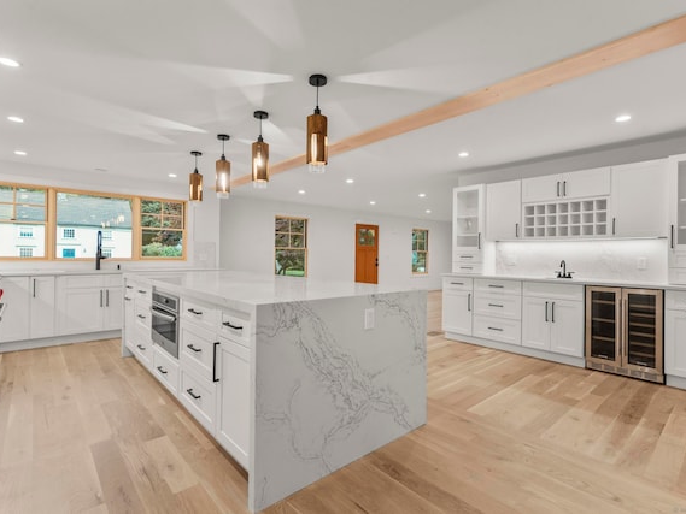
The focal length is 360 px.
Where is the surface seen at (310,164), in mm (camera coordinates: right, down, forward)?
(-207, -597, 2304)

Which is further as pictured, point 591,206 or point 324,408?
point 591,206

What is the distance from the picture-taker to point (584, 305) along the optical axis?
3.68m

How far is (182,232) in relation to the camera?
6.23 m

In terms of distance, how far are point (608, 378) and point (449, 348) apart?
1627 mm

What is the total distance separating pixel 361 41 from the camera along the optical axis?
6.65 ft

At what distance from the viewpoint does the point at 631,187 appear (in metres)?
3.62

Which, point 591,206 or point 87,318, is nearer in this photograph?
point 591,206

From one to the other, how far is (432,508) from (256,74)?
271 centimetres

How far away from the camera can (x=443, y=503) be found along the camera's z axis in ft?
5.53

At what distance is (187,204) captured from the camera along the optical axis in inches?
245

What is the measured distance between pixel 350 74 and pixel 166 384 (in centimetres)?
260

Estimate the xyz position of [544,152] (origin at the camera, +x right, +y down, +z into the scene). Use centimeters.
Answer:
(232, -121, 406)

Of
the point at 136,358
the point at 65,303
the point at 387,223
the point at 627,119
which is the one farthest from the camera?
the point at 387,223

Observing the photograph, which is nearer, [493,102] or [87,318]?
[493,102]

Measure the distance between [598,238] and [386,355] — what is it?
321 centimetres

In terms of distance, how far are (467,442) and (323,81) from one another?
2.56 m

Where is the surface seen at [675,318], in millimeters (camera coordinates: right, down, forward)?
(2983, 551, 3133)

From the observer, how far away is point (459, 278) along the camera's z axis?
479 cm

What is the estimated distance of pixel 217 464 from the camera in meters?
2.02

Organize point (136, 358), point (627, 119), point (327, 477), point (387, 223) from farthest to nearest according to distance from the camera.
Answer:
point (387, 223) > point (136, 358) > point (627, 119) > point (327, 477)

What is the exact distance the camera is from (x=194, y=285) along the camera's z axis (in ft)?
8.05

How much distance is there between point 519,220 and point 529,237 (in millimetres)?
258
